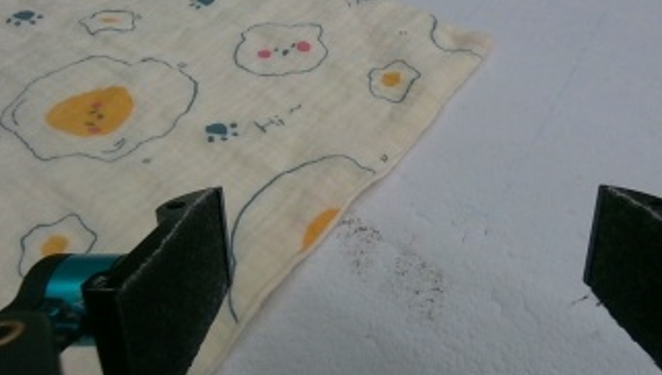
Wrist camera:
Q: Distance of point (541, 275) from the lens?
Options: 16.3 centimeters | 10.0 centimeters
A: 16.3 centimeters
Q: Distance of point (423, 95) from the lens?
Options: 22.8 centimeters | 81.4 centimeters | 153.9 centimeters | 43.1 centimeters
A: 22.8 centimeters
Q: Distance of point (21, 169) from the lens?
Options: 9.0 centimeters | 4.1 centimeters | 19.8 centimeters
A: 19.8 centimeters
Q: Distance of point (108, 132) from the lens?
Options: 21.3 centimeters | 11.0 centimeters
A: 21.3 centimeters
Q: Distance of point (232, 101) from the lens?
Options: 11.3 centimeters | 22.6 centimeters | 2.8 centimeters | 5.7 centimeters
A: 22.6 centimeters
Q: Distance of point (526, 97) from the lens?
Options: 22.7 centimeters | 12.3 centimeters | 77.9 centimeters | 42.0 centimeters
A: 22.7 centimeters
